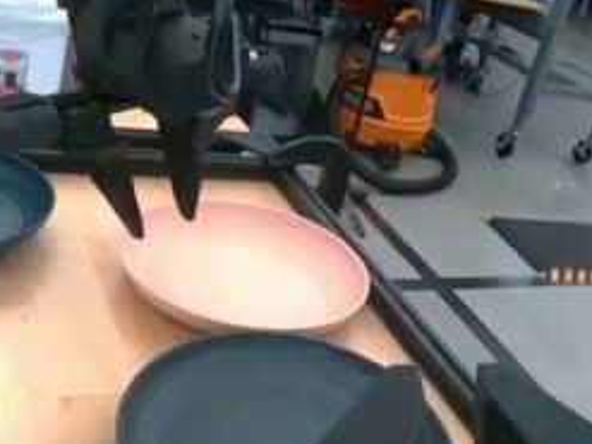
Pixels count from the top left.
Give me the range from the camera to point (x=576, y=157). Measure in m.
around 3.929 m
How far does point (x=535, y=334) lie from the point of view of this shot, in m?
around 2.298 m
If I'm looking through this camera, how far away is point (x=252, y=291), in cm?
around 59.9 cm
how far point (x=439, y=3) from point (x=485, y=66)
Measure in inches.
around 42.8 in
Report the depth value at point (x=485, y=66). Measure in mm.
around 4472 mm
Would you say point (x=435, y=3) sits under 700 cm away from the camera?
yes
